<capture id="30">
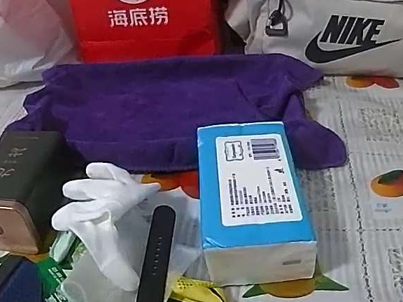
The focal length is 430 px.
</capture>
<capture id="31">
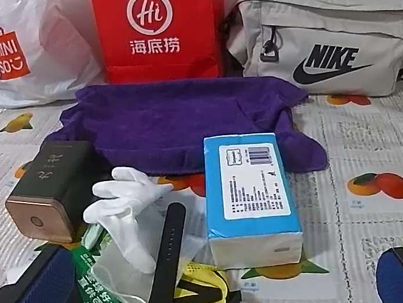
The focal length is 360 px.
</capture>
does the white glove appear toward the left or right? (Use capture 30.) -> left
